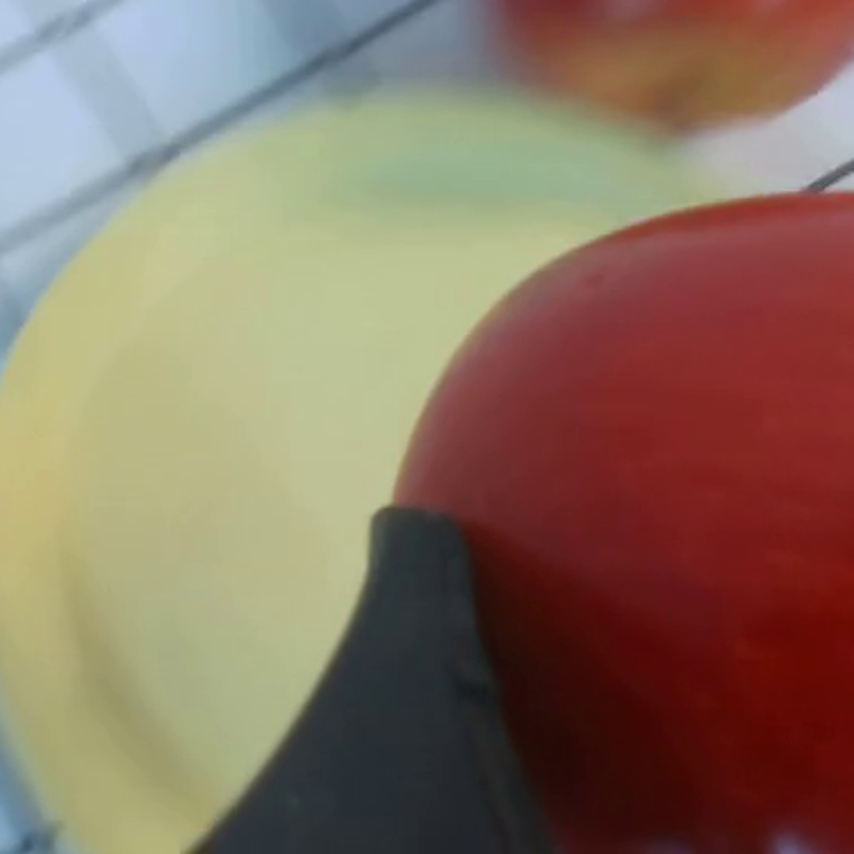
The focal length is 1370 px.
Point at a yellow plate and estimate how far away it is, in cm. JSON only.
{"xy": [217, 386], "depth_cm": 29.0}
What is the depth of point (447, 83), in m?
0.301
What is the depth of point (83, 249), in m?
0.286
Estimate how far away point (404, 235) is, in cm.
29.1
